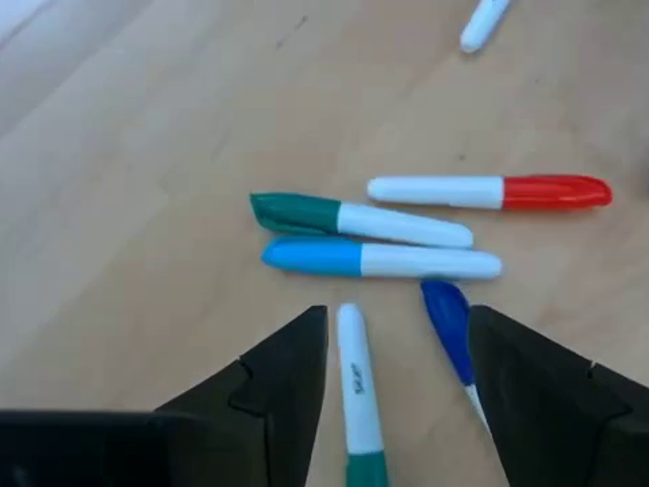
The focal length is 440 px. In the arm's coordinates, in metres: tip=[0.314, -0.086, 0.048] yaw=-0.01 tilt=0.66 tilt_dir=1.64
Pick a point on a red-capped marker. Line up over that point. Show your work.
Red-capped marker: pixel (491, 192)
Where the gripper would land: (381, 345)
Offset right in the picture ≈ 0.041 m
Offset up in the picture ≈ 0.054 m
Picture right, in the arm's axes = (cos(yaw), sin(yaw)) = (cos(-0.01), sin(-0.01)) = (1.000, -0.010)
Picture up, in the arm's axes = (-sin(yaw), cos(yaw)) = (0.010, 1.000)
Move = offset right × picture right + offset up × picture up = 0.041 × (1.000, -0.010) + 0.054 × (0.010, 1.000) = (0.042, 0.054) m
Goal = tip + move = (0.314, -0.086) + (0.042, 0.054) = (0.356, -0.032) m
Length of the move = √(0.042² + 0.054²) = 0.068 m
Already lined up (within 0.02 m)? 0.068 ≥ 0.02, so no
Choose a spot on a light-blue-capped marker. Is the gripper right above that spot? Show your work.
Light-blue-capped marker: pixel (373, 260)
Where the gripper would land: (381, 345)
Offset right in the picture ≈ -0.002 m
Offset up in the picture ≈ 0.030 m
Picture right, in the arm's axes = (cos(yaw), sin(yaw)) = (cos(-0.01), sin(-0.01)) = (1.000, -0.010)
Picture up, in the arm's axes = (-sin(yaw), cos(yaw)) = (0.010, 1.000)
Move = offset right × picture right + offset up × picture up = -0.002 × (1.000, -0.010) + 0.030 × (0.010, 1.000) = (-0.002, 0.030) m
Goal = tip + move = (0.314, -0.086) + (-0.002, 0.030) = (0.312, -0.056) m
Length of the move = √((-0.002)² + 0.030²) = 0.030 m
Lined up (within 0.02 m)? 0.030 ≥ 0.02, so no
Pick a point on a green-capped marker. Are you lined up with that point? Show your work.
Green-capped marker: pixel (354, 221)
Where the gripper would land: (381, 345)
Offset right in the picture ≈ -0.009 m
Offset up in the picture ≈ 0.045 m
Picture right, in the arm's axes = (cos(yaw), sin(yaw)) = (cos(-0.01), sin(-0.01)) = (1.000, -0.010)
Picture up, in the arm's axes = (-sin(yaw), cos(yaw)) = (0.010, 1.000)
Move = offset right × picture right + offset up × picture up = -0.009 × (1.000, -0.010) + 0.045 × (0.010, 1.000) = (-0.009, 0.045) m
Goal = tip + move = (0.314, -0.086) + (-0.009, 0.045) = (0.305, -0.041) m
Length of the move = √((-0.009)² + 0.045²) = 0.046 m
Lined up (within 0.02 m)? 0.046 ≥ 0.02, so no
